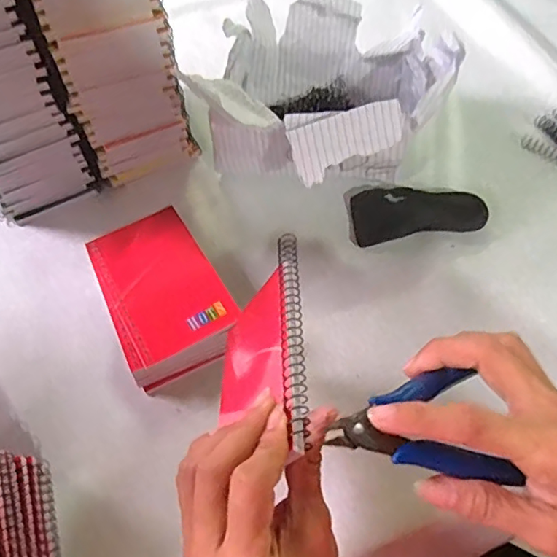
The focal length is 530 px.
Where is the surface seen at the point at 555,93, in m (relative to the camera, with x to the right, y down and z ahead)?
(0.299, -0.199, 0.566)

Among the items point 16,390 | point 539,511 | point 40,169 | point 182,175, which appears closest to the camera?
point 539,511

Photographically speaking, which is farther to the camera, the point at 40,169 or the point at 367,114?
the point at 40,169

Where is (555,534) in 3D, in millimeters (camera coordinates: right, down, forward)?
(121, 112, 229)

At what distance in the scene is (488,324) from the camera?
1.426ft

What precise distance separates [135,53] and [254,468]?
33.9cm

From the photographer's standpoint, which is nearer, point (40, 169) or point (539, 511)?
point (539, 511)

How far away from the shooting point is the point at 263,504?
22.4 cm

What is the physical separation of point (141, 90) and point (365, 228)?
23.1cm

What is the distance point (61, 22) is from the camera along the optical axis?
1.243 feet

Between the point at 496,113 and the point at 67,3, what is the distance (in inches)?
16.77

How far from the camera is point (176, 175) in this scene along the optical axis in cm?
53.7

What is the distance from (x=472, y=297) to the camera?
0.449 meters

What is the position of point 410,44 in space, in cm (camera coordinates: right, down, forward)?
(12.2, -21.6, 48.6)

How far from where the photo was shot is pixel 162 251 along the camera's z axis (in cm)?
42.9

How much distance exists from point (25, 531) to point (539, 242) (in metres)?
0.458

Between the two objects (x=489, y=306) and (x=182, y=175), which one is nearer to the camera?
(x=489, y=306)

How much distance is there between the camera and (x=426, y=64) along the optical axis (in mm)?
470

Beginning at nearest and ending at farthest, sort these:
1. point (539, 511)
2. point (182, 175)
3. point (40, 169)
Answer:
1. point (539, 511)
2. point (40, 169)
3. point (182, 175)

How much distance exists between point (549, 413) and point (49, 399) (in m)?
0.347

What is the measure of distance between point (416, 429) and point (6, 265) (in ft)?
1.309

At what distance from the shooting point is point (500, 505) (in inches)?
9.33

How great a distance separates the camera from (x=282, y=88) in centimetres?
55.5
